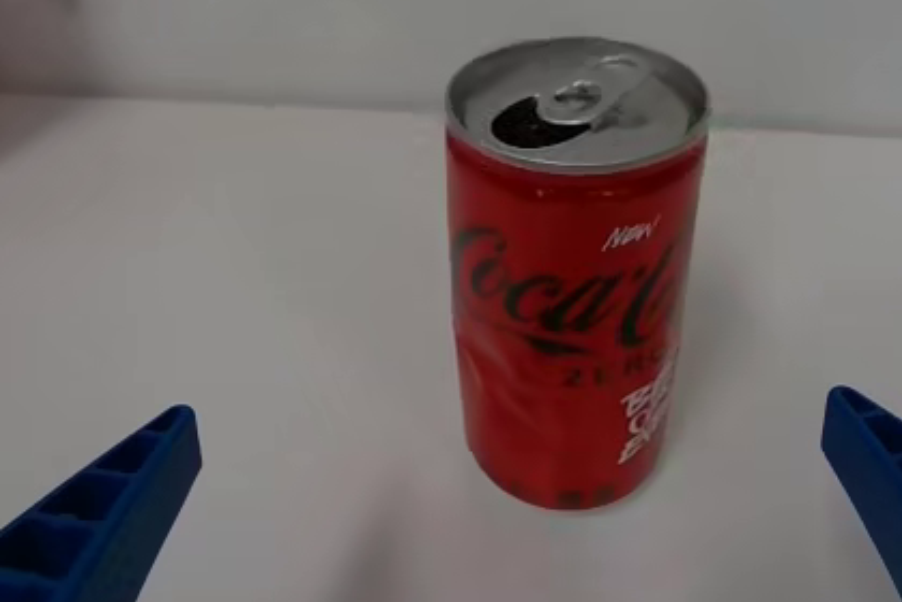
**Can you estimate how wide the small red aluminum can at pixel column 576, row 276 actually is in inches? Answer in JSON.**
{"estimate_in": 1.9}

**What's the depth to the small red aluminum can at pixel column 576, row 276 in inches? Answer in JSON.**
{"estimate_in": 6.3}

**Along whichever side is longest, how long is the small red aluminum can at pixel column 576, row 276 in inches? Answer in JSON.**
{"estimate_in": 4.4}

